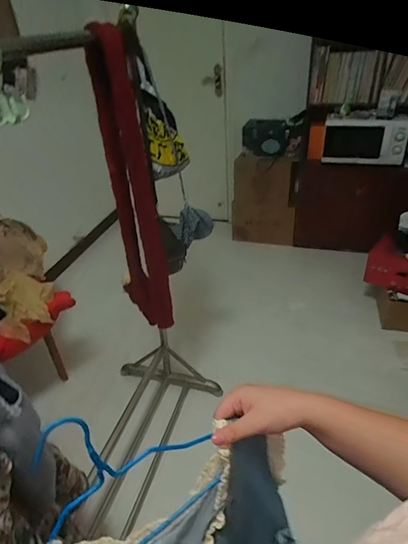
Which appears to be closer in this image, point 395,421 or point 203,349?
point 395,421

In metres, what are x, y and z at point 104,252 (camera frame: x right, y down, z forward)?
(-0.515, -0.099, 1.965)

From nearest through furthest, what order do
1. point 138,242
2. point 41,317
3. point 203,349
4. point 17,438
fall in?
point 17,438
point 138,242
point 41,317
point 203,349

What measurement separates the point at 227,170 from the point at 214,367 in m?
1.13

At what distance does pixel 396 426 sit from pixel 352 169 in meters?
1.72

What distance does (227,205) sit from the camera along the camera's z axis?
2.39 metres

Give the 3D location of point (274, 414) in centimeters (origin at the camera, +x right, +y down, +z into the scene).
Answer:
(7.7, 15.6, 41.7)

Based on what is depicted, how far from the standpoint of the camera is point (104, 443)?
1665 millimetres

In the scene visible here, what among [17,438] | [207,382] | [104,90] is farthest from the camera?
[207,382]

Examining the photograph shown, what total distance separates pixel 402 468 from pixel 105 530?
116.3 centimetres

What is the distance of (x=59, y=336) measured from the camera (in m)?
1.60

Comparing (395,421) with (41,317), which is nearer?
(395,421)

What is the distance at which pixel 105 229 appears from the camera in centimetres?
189.9

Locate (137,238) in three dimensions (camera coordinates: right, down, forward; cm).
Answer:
(-19.0, -9.5, 108.9)

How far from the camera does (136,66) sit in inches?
37.36

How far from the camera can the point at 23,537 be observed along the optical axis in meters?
0.54

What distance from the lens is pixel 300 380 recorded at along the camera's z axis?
1.99m

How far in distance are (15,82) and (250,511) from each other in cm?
192.6

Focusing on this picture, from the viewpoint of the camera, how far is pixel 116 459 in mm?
1572

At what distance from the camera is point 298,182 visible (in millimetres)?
2167

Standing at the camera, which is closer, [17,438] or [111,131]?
[17,438]

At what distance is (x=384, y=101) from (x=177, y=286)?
1.26 meters

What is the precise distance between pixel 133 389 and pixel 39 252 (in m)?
0.70
